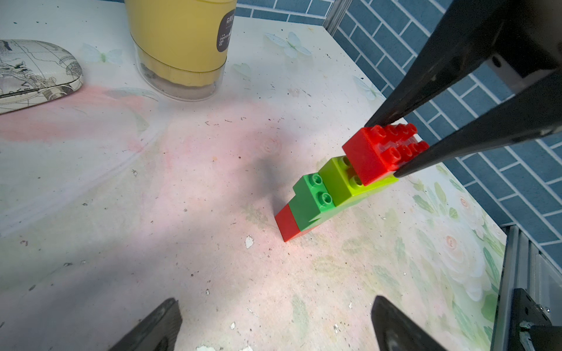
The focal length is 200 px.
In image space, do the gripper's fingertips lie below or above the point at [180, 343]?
The gripper's fingertips appear above the point at [180, 343] in the picture.
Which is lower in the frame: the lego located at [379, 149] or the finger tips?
The finger tips are lower in the frame.
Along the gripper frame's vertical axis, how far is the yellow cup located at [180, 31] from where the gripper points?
Go 0.129 m up.
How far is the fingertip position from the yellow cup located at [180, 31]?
I estimate 0.235 m.
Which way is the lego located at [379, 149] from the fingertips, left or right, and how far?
0.061 m to the right.
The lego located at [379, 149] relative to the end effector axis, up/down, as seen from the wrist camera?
Moving 0.055 m up aligns it.
